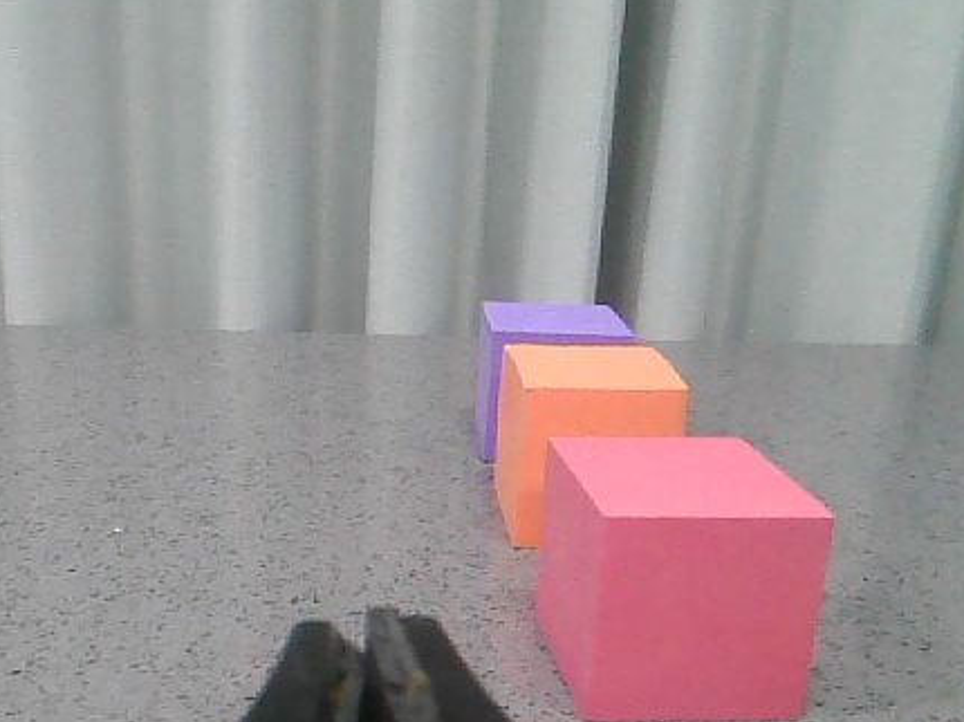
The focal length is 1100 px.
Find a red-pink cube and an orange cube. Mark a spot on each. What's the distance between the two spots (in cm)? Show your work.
Red-pink cube: at (684, 548), depth ≈ 28.4 cm
Orange cube: at (561, 389), depth ≈ 38.5 cm
Gap across the image ≈ 4.8 cm
Depth gap = 38.5 - 28.4 = 10.1 cm
Straight-line distance = √(gap across the image² + depth gap²) = √(4.8² + 10.1²) = 11.2 cm
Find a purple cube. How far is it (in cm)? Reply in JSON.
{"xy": [550, 324], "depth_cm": 48.6}
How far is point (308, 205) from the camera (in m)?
0.726
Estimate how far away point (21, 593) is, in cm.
36.2
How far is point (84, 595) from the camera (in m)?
0.361
